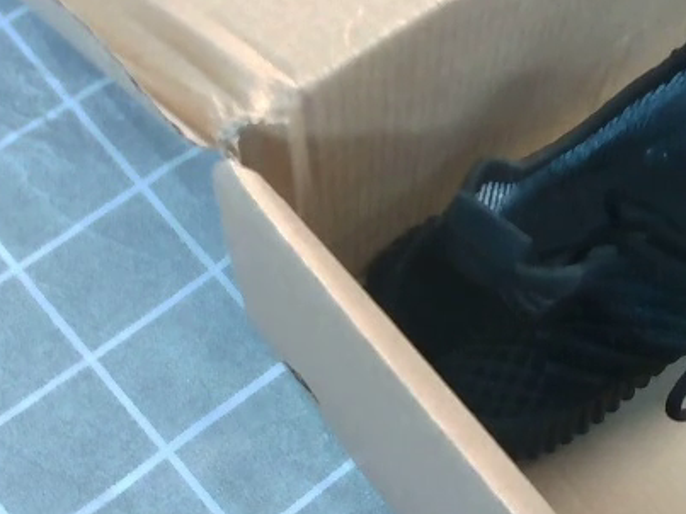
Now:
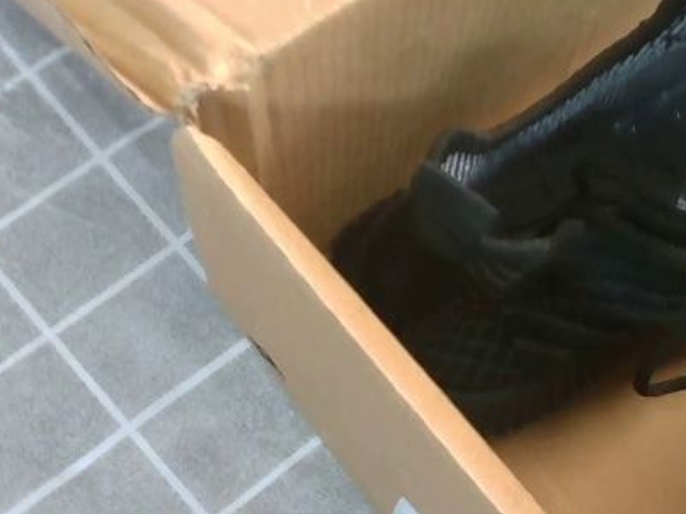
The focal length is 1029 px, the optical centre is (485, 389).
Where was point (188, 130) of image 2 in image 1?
[229, 163]
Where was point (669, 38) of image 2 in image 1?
out of view
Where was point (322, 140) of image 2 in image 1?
[358, 169]
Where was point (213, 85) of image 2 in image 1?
[254, 119]
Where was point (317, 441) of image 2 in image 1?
[351, 464]
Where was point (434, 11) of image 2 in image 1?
[469, 42]
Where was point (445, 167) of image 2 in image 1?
[479, 196]
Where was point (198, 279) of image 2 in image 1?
[235, 305]
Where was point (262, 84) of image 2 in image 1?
[301, 117]
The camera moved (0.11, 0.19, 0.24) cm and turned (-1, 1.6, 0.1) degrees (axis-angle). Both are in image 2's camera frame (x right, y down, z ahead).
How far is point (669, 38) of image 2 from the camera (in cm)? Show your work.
Same point in image 1: out of view, so can't triangulate
Depth: about 28.5 cm
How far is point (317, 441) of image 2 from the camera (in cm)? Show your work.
Same point in image 1: (351, 464)
Lens distortion: small
Corrected for the turn = (351, 464) rotated by (1, -1.6, -0.1) degrees = (322, 446)
Shift in x = 322 - 317 = 5 px, too small to triangulate
Depth: about 32.9 cm
